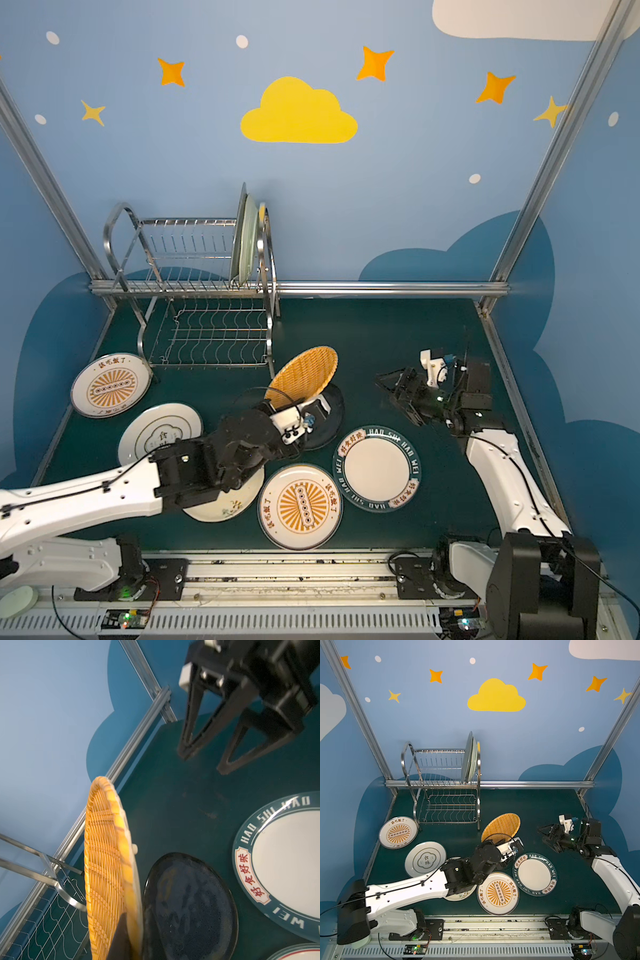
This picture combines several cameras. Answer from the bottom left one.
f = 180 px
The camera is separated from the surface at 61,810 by 21.3 in.
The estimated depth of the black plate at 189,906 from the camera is 12.3 in.
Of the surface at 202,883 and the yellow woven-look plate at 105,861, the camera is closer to the yellow woven-look plate at 105,861.
